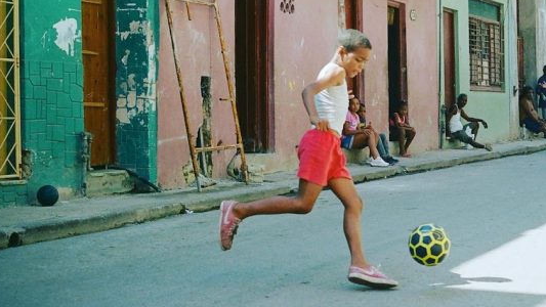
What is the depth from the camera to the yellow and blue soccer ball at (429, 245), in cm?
623.0
